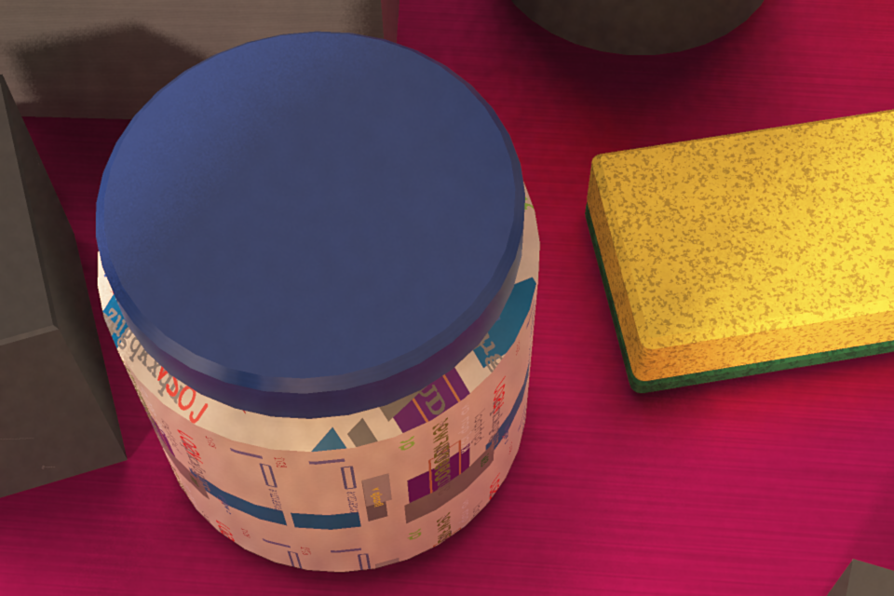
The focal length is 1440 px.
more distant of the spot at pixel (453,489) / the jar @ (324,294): The spot at pixel (453,489)
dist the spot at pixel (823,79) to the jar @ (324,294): 20.2 centimeters
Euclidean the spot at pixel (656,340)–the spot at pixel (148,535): 12.9 centimeters
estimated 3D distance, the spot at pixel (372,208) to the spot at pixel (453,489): 7.2 centimeters
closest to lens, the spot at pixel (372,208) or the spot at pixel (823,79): The spot at pixel (372,208)
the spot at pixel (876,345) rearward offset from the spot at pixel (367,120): 7.7 centimeters
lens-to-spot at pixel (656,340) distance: 33.8 centimeters
